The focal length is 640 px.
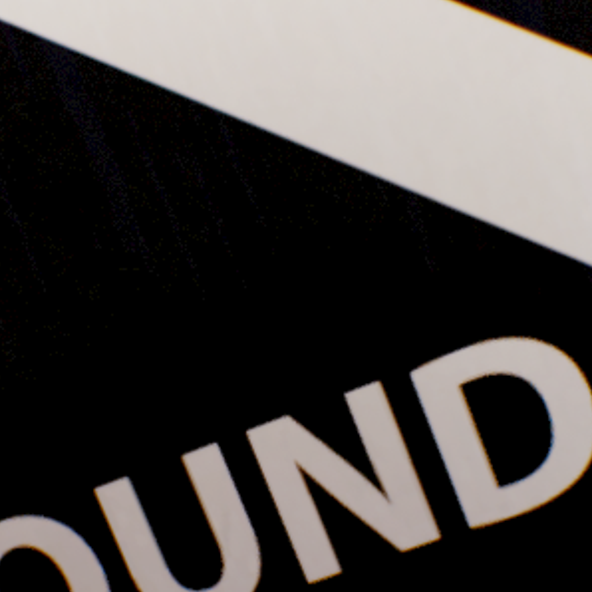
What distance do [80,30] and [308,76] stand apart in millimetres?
340

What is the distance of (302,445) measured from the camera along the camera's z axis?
947 millimetres

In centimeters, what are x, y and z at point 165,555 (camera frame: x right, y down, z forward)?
(-21, 41, 96)

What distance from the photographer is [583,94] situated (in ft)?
3.01

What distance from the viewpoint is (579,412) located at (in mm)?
924

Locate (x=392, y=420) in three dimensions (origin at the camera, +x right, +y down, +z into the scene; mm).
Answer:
(142, 190, 939)

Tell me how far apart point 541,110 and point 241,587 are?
0.83 metres

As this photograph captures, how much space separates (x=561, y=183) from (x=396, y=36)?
31cm

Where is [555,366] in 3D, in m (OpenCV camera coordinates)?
(0.37, 0.11, 0.92)

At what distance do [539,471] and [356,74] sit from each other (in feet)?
2.07

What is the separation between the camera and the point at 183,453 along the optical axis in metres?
0.96

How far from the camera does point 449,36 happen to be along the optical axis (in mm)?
927

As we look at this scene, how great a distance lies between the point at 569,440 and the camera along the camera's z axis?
3.03 feet

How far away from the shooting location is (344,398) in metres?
0.94

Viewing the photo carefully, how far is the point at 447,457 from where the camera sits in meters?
0.94

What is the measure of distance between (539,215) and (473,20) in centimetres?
28

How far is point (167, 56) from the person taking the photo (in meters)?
0.95

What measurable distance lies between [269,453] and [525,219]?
504mm
